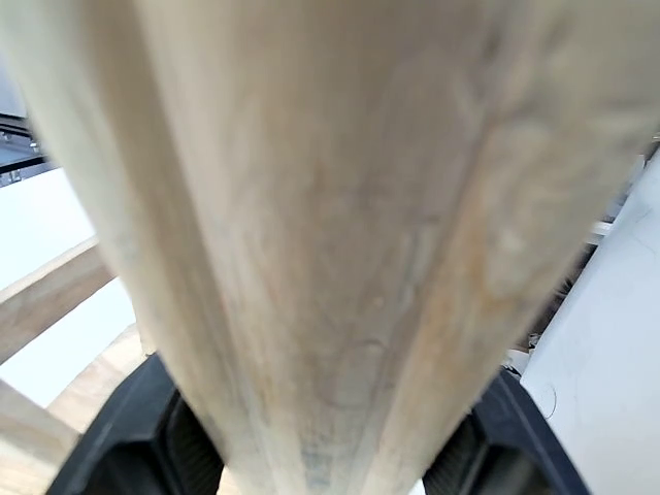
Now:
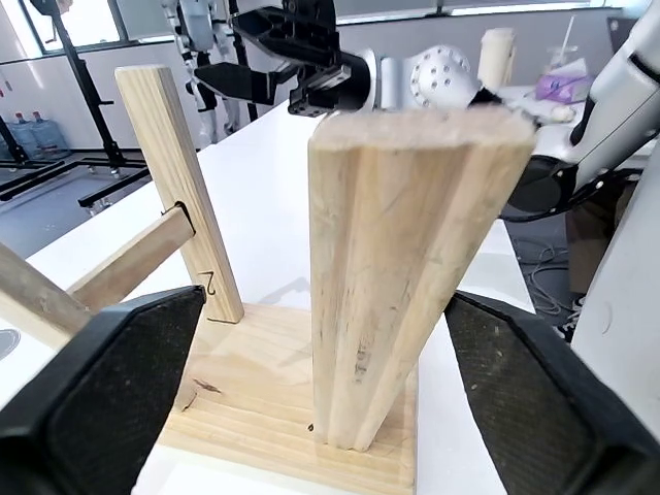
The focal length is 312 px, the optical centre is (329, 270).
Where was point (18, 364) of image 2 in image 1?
out of view
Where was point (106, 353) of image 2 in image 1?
on the gripper
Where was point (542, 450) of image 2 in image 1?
on the gripper
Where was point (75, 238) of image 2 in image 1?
out of view
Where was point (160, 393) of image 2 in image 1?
on the gripper
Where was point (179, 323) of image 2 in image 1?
on the gripper
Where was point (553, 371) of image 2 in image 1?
on the gripper
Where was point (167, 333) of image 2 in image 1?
on the gripper
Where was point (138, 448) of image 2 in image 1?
on the gripper
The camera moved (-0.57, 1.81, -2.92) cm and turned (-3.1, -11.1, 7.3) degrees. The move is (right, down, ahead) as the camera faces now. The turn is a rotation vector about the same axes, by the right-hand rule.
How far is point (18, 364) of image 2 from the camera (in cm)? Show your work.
Same point in image 1: out of view, so can't triangulate
Estimated depth: about 29.3 cm
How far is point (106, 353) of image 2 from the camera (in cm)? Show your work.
Same point in image 1: it moves with the camera, so can't triangulate
Estimated depth: about 5.9 cm
